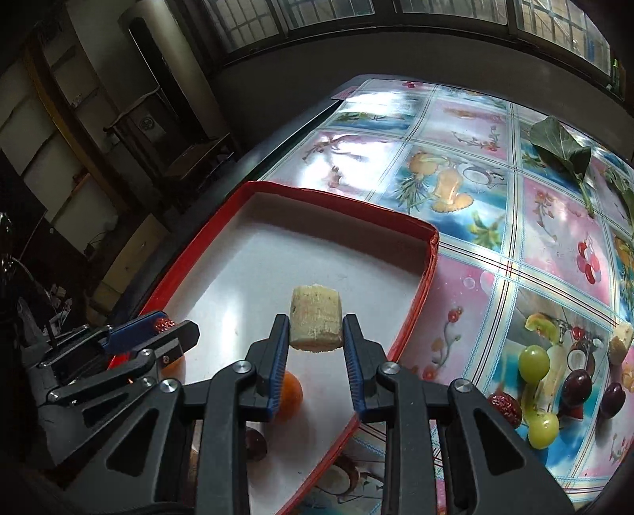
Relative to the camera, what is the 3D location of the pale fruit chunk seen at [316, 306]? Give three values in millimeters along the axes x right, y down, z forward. [1, 21, 111]
